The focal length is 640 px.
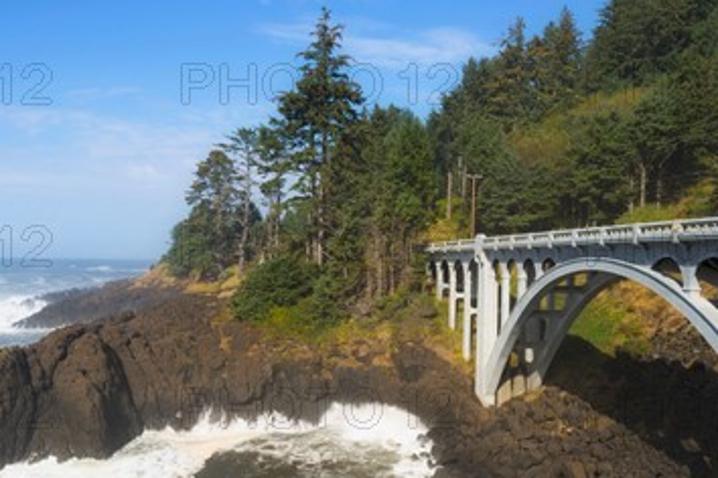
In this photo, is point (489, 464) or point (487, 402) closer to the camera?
point (489, 464)

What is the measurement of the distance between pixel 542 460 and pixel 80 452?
860 inches

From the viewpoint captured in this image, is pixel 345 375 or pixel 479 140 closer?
pixel 345 375

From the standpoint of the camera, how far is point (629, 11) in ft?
235

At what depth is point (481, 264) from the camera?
34426 millimetres

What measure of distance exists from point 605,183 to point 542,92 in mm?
31841

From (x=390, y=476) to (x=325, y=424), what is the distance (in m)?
9.06

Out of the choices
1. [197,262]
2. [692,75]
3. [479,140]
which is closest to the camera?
[692,75]

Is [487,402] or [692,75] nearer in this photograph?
[487,402]

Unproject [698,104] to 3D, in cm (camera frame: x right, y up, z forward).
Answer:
(2435, 956, 4605)

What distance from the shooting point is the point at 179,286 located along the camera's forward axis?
73.5 m

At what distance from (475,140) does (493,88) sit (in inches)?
748

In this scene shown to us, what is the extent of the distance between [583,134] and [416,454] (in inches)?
1158

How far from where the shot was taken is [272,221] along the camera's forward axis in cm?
5736

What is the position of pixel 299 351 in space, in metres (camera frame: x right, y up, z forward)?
(-3.84, -7.30, 40.71)

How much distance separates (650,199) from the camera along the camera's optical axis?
49559 mm

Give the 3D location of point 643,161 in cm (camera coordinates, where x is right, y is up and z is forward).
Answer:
(2128, 574, 4768)

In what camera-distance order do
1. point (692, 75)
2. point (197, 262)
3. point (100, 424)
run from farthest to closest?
point (197, 262), point (692, 75), point (100, 424)

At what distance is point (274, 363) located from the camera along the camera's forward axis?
39.1 metres

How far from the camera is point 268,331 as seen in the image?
42.7 m

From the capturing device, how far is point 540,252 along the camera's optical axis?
1148 inches

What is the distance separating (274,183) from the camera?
2042 inches

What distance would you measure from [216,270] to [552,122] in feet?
125
